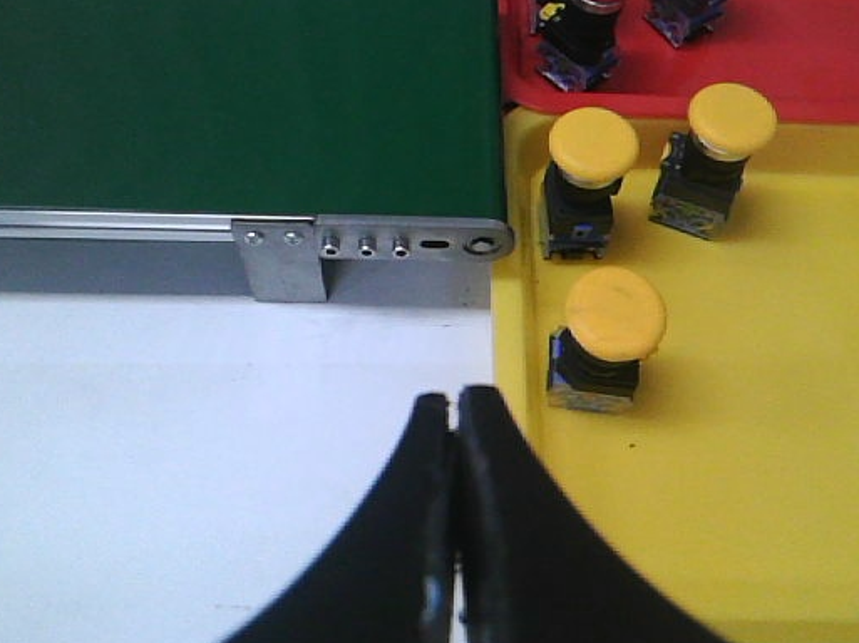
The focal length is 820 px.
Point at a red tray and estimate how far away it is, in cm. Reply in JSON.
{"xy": [858, 19], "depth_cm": 49.6}
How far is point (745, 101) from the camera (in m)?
0.358
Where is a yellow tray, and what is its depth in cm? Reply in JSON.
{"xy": [796, 476], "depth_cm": 34.9}
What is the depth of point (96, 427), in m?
0.349
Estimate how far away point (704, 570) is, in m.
0.328
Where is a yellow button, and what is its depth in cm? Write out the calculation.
Pixel: (617, 315)
Endpoints: (566, 313), (665, 313)
Size in pixels = 665 - 566 = 99 px
Real size: about 3.6 cm
Depth = focal length * real size / size in pixels = 820 * 3.6 / 99 = 29.8 cm
